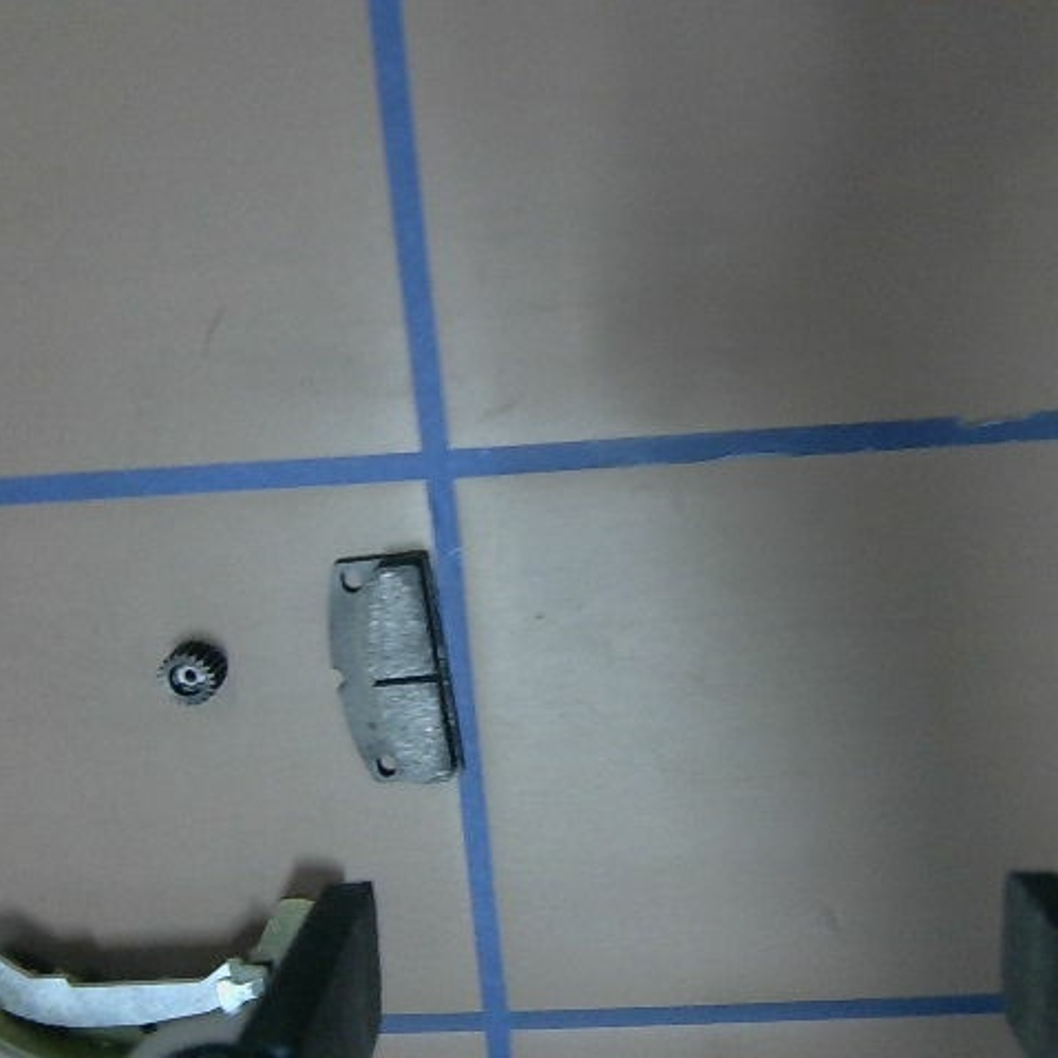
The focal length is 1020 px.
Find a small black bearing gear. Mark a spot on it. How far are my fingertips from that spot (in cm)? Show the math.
Where the fingertips would meet: at (683, 899), depth ≈ 16.0 cm
Small black bearing gear: at (193, 670), depth ≈ 40.9 cm
Ahead = object depth - fingertip depth = 40.9 - 16.0 = 24.9 cm
Right of the fingertips ≈ -17.7 cm
Down from the fingertips ≈ -0.2 cm
Straight-line distance = √(ahead² + right² + down²) = √(24.9² + (-17.7)² + (-0.2)²) = 30.6 cm
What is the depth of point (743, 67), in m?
0.350
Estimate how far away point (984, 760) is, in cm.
41.9
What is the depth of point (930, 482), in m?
0.387
